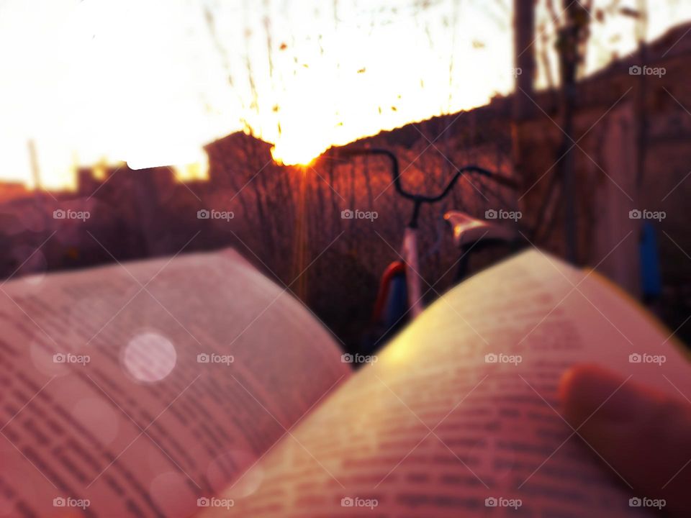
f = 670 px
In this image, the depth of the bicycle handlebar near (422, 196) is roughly 2.21 m.
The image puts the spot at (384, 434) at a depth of 1.79 m.
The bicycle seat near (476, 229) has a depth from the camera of 2.19 m.
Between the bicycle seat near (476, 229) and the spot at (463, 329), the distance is 0.35 m.
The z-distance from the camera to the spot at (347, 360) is 2.30 m.
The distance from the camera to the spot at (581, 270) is 2.18 m.
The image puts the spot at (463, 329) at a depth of 2.05 m.
